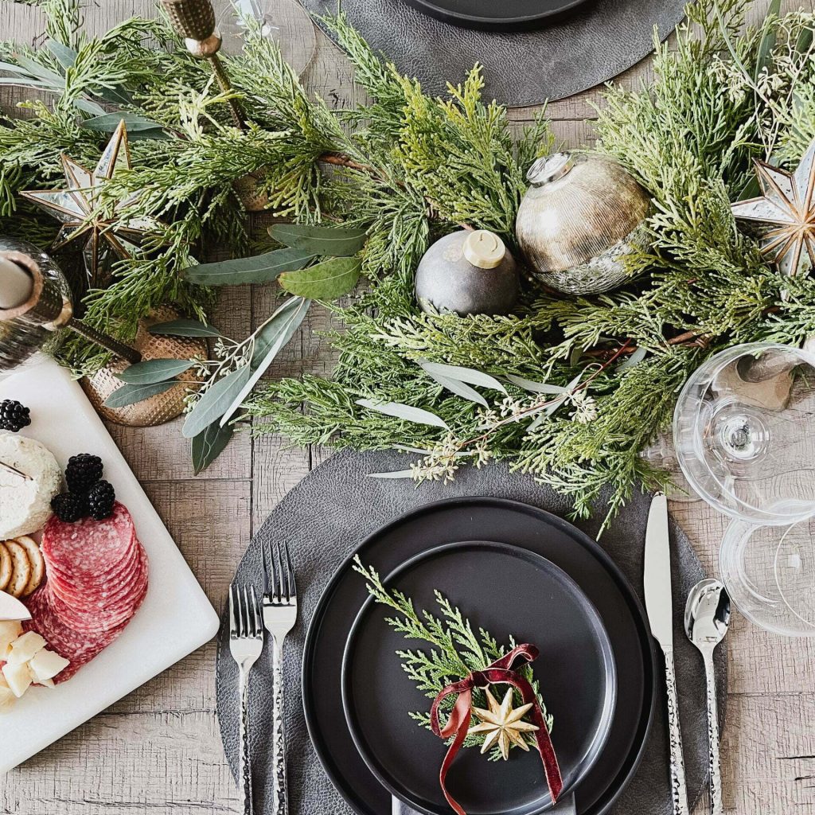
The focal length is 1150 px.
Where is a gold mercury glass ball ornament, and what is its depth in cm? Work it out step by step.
Position in the image: (582, 223)
Opposite edges: (579, 293), (583, 154)
Size in the image = √((583 - 579)² + (293 - 154)²) = 139 px
Real size ≈ 9.9 cm
Distance from the camera = focal length · real size / size in the image = 1150 · 9.9 / 139 = 81.9 cm
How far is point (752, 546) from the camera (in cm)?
90.7
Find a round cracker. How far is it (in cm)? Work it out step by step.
Position in the image: (33, 562)
Opposite edges: (26, 535), (35, 587)
Size in the image = √((35 - 26)² + (587 - 535)²) = 53 px
Real size ≈ 4.2 cm
Distance from the camera = focal length · real size / size in the image = 1150 · 4.2 / 53 = 91.1 cm
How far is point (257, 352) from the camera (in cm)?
93.4
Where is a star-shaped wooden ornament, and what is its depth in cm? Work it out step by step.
Position in the image: (91, 212)
Opposite edges: (102, 284), (120, 123)
Size in the image = √((120 - 102)² + (284 - 123)²) = 162 px
Real size ≈ 12.5 cm
Distance from the camera = focal length · real size / size in the image = 1150 · 12.5 / 162 = 88.7 cm
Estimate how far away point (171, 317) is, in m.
0.963
